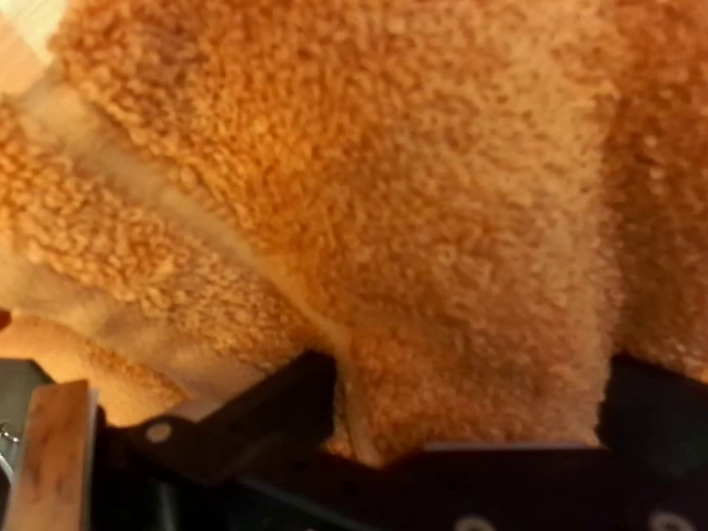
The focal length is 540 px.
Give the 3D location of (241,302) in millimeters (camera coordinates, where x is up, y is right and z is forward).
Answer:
(-8, -26, 124)

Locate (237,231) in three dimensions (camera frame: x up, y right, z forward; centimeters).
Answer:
(0.8, -2.6, 11.9)

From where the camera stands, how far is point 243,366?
0.13 meters

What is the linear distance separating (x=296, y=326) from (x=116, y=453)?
0.156ft

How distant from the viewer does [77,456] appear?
0.09 meters

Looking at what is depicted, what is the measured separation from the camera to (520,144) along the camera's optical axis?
10.4cm

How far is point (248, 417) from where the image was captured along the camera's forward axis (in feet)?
0.34

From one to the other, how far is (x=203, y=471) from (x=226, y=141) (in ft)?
0.21

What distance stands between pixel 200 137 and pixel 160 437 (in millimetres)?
59

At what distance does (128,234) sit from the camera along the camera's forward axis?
0.12 meters

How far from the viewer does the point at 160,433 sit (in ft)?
0.31

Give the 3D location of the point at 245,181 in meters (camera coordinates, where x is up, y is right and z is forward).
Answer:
(0.018, -0.023, 0.114)

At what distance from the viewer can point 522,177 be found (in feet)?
0.35

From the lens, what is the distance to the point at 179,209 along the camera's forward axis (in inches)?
4.57

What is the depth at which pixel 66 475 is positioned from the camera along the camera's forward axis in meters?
0.09
